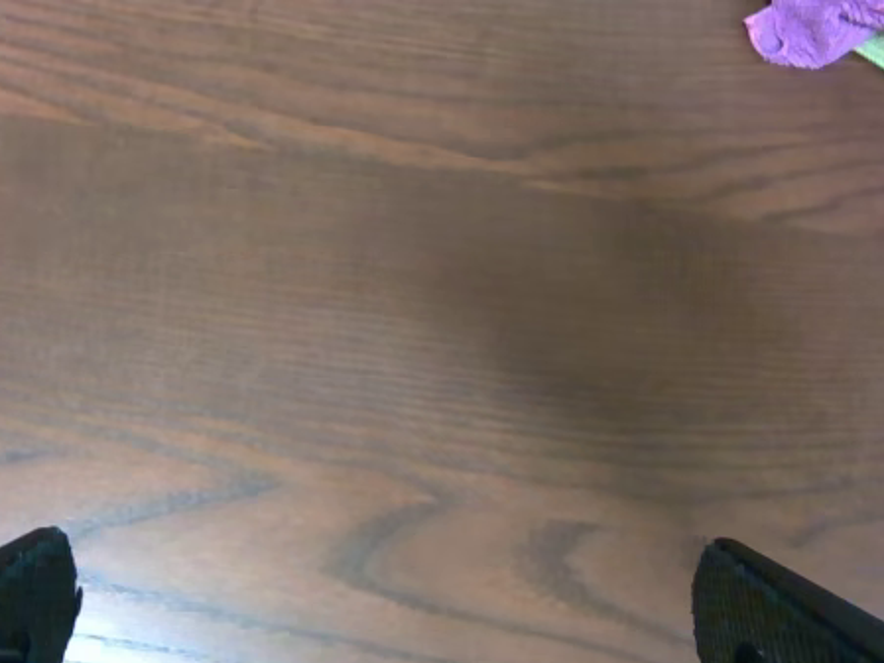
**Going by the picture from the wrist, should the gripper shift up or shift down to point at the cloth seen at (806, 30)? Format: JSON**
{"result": "up"}

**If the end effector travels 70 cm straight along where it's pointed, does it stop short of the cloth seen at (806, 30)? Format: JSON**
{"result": false}

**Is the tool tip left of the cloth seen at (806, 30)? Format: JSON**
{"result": true}

